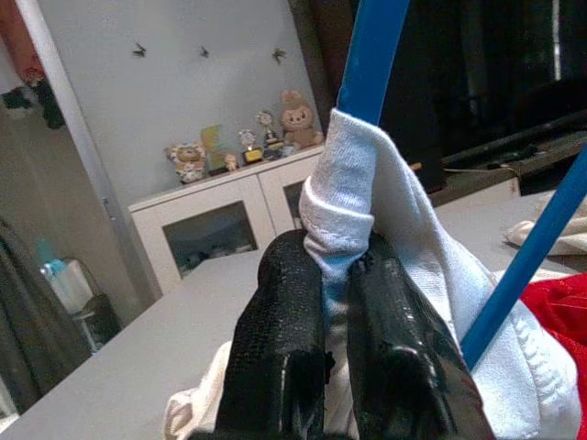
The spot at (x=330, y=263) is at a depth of 7.7 centimetres.
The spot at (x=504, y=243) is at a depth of 55.8 centimetres.
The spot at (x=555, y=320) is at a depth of 26.3 centimetres.
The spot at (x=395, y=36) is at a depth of 6.7 centimetres.
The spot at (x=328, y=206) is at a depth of 7.5 centimetres.
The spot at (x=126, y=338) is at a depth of 62.8 centimetres.
